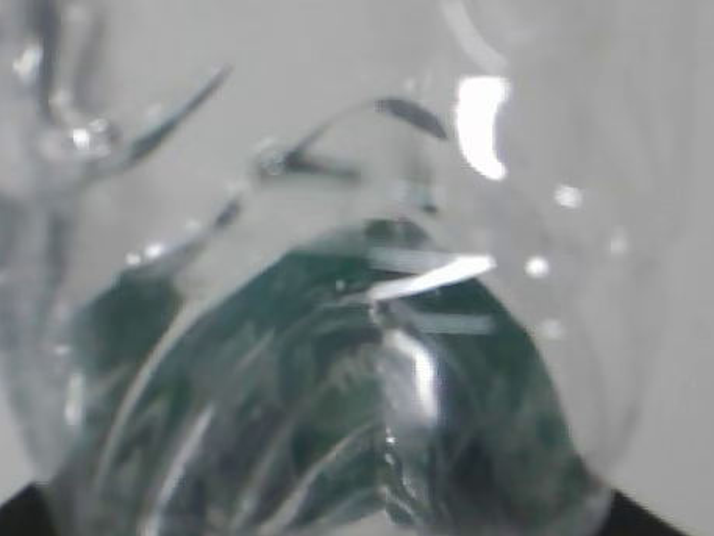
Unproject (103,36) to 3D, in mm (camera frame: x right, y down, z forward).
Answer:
(-106, -96, 311)

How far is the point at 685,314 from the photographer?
14.61 inches

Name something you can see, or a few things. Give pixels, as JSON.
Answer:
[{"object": "bottle", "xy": [327, 343]}]

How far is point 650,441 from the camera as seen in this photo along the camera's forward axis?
1.266ft

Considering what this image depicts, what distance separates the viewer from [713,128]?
35.9cm

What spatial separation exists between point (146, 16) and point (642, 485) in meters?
0.320

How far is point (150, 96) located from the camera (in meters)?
0.311

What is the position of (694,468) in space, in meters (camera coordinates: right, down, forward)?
(0.159, 0.094, 0.382)

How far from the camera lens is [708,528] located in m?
0.383

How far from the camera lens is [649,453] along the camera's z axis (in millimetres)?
387

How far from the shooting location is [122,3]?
0.311m

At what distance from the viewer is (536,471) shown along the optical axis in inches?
3.59
